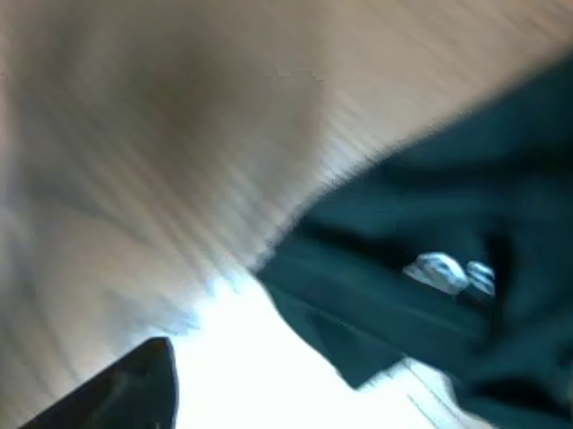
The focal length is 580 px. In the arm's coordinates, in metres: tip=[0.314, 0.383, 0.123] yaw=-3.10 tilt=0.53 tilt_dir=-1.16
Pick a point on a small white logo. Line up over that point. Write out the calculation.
Small white logo: pixel (433, 270)
Where the gripper would land: (440, 284)
Offset right in the picture ≈ -0.003 m
Offset up in the picture ≈ 0.005 m
Picture right, in the arm's axes = (cos(yaw), sin(yaw)) = (cos(-3.10), sin(-3.10)) = (-0.999, -0.042)
Picture up, in the arm's axes = (-sin(yaw), cos(yaw)) = (0.042, -0.999)
Move = offset right × picture right + offset up × picture up = -0.003 × (-0.999, -0.042) + 0.005 × (0.042, -0.999) = (0.003, -0.005) m
Target = tip + move = (0.314, 0.383) + (0.003, -0.005) = (0.317, 0.378) m
Distance to move = √(0.003² + (-0.005)²) = 0.006 m
Lined up before the move (within 0.02 m)? 0.006 < 0.02, so yes
